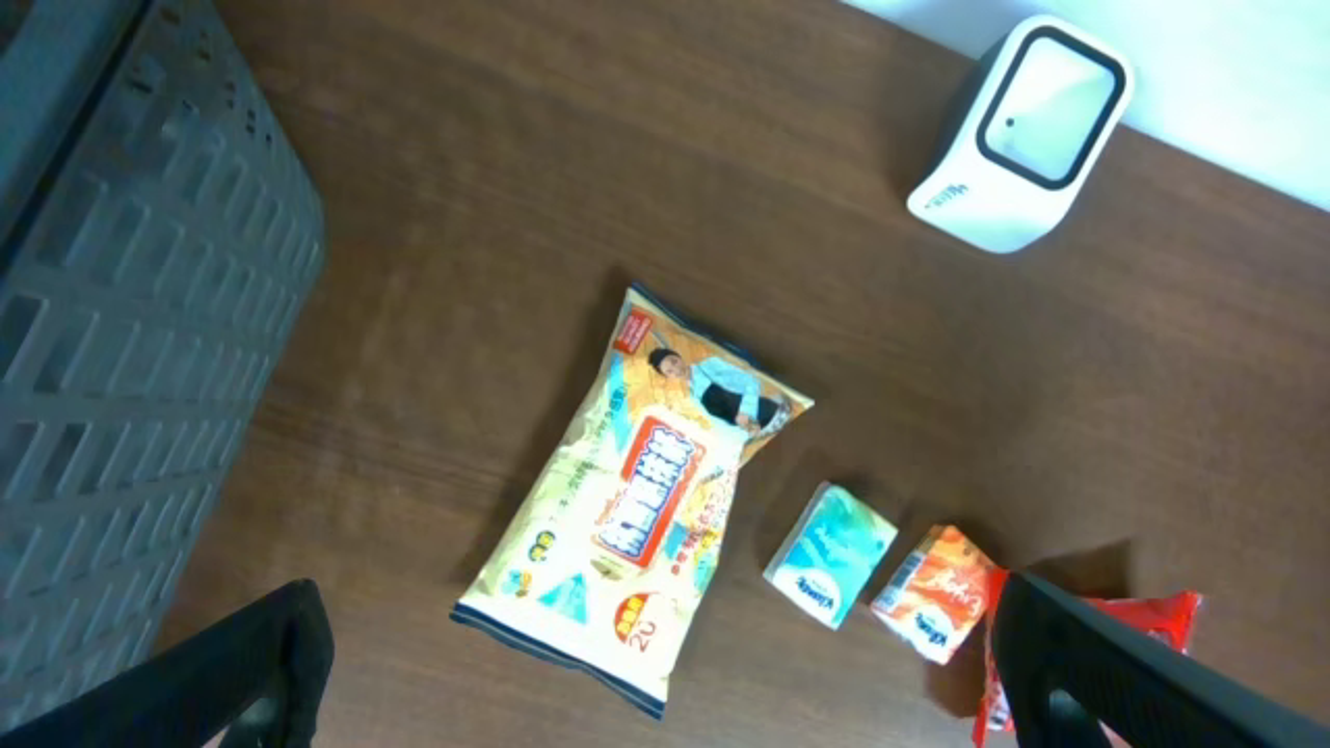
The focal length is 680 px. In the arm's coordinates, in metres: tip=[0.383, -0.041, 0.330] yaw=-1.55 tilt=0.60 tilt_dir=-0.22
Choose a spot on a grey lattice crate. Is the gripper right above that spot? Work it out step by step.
Grey lattice crate: pixel (163, 225)
Where the gripper would land: (578, 496)
Offset right in the image ≈ -0.150 m
Offset up in the image ≈ 0.097 m
Image right, in the arm's axes = (cos(yaw), sin(yaw)) = (cos(-1.55), sin(-1.55)) = (0.021, -1.000)
Image up, in the arm's axes = (-sin(yaw), cos(yaw)) = (1.000, 0.021)
Move = offset right * image right + offset up * image up = -0.150 * (0.021, -1.000) + 0.097 * (1.000, 0.021) = (0.094, 0.152) m
Target = tip + move = (0.383, -0.041) + (0.094, 0.152) = (0.477, 0.111) m
Distance to move = sqrt(0.094^2 + 0.152^2) = 0.179 m
Lined up (within 0.02 m)? 0.179 >= 0.02, so no
